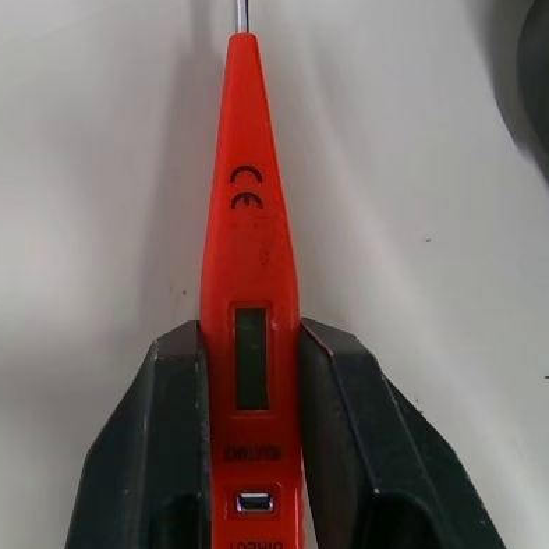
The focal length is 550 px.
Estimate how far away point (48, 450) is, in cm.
9.9
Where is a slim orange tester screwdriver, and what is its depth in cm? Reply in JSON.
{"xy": [250, 323], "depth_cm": 8.8}
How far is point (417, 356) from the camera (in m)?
0.099
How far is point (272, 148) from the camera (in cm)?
9.2
